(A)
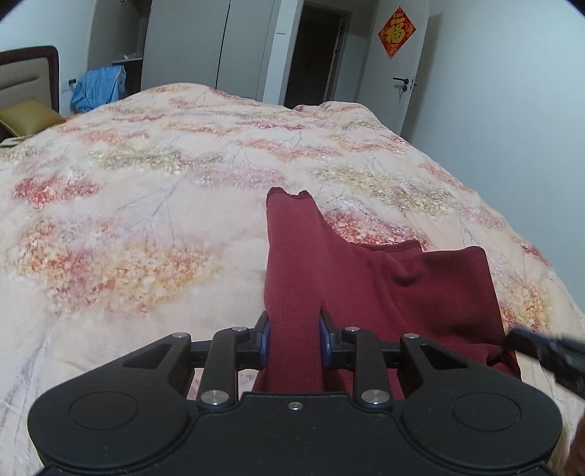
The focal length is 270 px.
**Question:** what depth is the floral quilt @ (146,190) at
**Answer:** 38.1 cm.

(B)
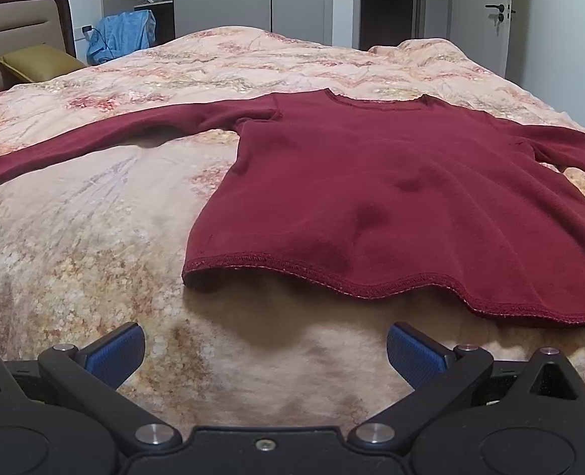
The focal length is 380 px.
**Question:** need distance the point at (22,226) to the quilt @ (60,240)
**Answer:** 5.6 cm.

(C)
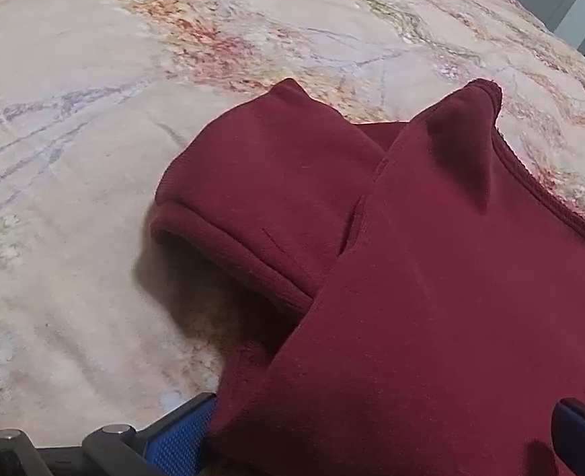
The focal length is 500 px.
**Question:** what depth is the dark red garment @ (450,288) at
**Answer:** 19.2 cm.

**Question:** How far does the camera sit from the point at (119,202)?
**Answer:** 18.7 cm.

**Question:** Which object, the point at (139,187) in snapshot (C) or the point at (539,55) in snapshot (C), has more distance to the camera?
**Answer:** The point at (539,55) in snapshot (C).

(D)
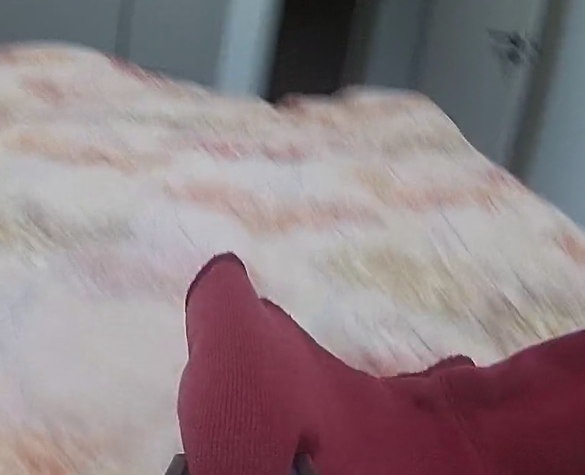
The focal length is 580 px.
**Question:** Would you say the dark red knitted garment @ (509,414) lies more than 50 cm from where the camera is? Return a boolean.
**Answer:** False

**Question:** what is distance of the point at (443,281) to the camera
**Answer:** 59.2 cm.

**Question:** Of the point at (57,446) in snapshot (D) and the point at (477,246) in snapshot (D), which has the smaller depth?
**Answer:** The point at (57,446) in snapshot (D).

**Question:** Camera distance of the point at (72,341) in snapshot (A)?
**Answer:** 16.0 cm.

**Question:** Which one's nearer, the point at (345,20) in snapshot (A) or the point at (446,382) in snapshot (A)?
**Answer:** The point at (446,382) in snapshot (A).

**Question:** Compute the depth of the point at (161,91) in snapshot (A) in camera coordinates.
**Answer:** 117.2 cm.

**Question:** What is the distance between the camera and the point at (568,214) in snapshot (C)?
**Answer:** 29.0 cm.

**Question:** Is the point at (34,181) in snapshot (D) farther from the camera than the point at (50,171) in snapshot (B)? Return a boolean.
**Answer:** True

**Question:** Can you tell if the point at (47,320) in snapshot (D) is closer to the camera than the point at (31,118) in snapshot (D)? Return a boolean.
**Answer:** True

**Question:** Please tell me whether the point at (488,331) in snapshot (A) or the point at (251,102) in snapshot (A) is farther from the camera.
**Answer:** The point at (251,102) in snapshot (A).

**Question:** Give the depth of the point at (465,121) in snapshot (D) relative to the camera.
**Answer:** 251.1 cm.

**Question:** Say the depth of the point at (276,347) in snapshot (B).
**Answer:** 21.2 cm.

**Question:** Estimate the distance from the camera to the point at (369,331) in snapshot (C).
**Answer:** 14.0 cm.

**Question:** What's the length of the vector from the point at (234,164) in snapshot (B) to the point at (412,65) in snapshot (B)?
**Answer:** 102.3 cm.

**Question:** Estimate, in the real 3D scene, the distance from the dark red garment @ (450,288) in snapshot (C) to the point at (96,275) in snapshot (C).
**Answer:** 13.3 cm.

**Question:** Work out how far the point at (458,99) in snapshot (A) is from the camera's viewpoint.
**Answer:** 165.6 cm.

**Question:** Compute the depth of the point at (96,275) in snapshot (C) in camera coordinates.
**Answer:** 16.1 cm.

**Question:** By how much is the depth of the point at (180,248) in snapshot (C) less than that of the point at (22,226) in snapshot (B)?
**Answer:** 9.0 cm.

